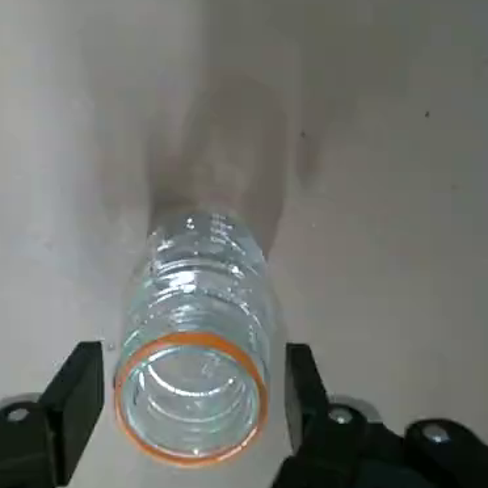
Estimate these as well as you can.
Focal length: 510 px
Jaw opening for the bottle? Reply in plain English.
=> About 4.6 cm.
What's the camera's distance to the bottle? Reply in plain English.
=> Roughly 15.3 cm from the viewpoint.
